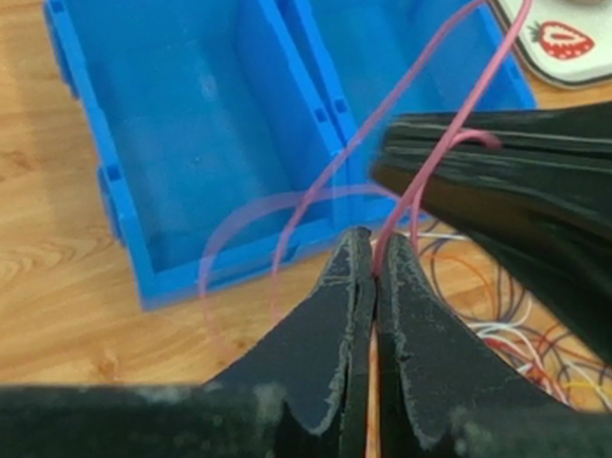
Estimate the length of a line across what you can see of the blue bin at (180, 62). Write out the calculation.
Real size ≈ 14.8 cm
Opposite edges: (94, 139), (303, 65)
Size in pixels = √((303 - 94)² + (139 - 65)²) = 222 px
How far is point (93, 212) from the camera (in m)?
0.57
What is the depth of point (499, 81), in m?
0.59
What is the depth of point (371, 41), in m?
0.70
